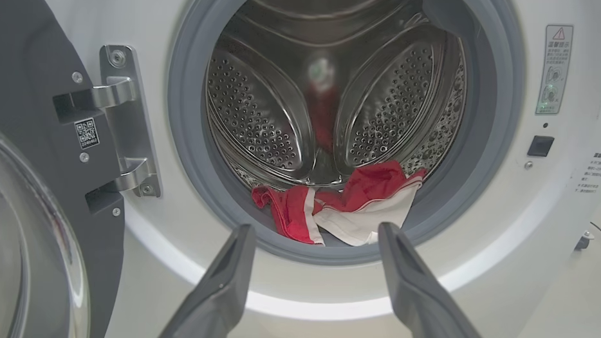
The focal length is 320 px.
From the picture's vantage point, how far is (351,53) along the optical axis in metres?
0.56

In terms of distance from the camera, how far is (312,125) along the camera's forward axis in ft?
2.03

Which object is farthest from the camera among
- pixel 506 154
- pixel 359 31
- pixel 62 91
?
pixel 359 31

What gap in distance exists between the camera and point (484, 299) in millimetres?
363

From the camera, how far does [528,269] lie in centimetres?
34.1

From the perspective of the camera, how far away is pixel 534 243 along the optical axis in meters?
0.32

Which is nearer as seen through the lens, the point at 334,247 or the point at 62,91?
the point at 62,91

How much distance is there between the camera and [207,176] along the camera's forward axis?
0.30 m

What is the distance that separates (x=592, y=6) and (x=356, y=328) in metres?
0.39

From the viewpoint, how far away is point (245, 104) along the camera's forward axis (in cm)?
59.8

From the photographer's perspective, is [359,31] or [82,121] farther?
[359,31]

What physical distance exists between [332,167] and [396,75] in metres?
0.21

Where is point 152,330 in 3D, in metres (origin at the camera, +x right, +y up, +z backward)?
(-0.179, -0.196, -0.367)

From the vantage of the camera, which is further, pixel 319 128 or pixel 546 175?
pixel 319 128

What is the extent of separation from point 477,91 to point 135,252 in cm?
36.3

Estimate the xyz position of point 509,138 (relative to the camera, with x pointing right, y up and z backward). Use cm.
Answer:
(18.9, 2.8, -28.1)

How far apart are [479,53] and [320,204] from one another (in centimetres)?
26.5

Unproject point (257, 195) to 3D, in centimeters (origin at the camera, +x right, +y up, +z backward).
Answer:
(-5.1, -3.2, -37.4)

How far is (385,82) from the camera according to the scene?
596 mm

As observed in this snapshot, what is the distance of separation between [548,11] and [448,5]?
0.08m

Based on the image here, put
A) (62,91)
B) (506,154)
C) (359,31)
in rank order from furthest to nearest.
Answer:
(359,31), (506,154), (62,91)

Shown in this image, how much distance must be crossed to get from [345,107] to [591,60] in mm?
388

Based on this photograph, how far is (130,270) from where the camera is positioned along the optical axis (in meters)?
0.32
